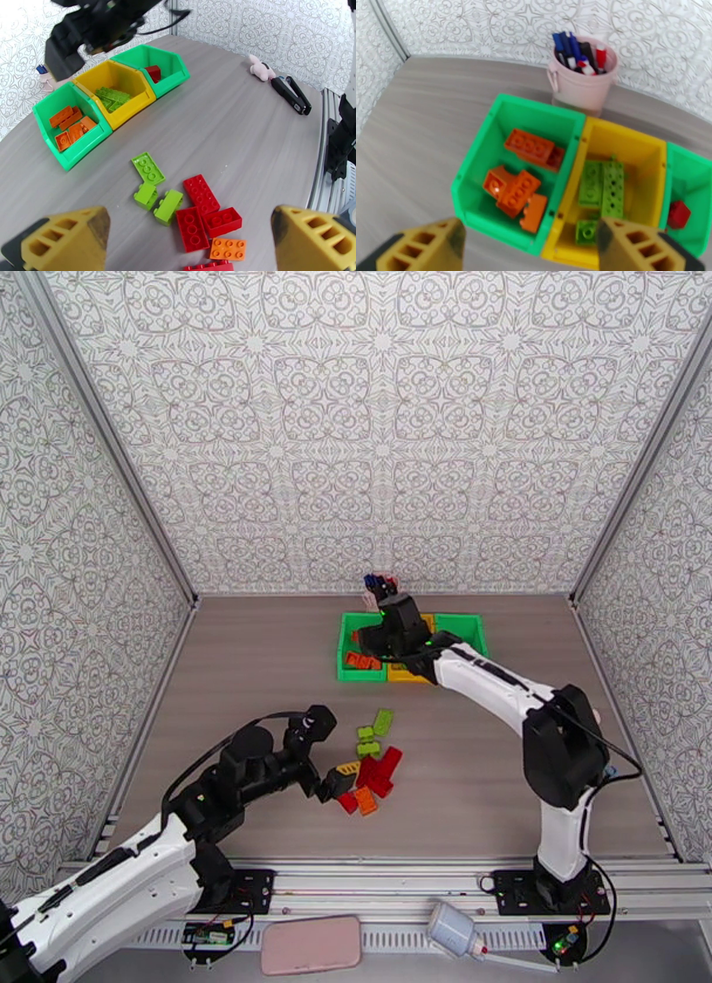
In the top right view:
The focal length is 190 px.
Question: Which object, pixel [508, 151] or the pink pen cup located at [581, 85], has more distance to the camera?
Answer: Pixel [508, 151] is farther.

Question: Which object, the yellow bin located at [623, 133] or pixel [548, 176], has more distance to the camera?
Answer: Pixel [548, 176] is farther.

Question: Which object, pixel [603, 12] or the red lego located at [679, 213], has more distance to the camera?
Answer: Pixel [603, 12] is farther.

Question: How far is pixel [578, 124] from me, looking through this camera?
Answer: About 21.9 centimeters from the camera.

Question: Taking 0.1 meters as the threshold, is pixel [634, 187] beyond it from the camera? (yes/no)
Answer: yes

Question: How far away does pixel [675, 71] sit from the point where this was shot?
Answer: It's about 26.6 centimeters away.

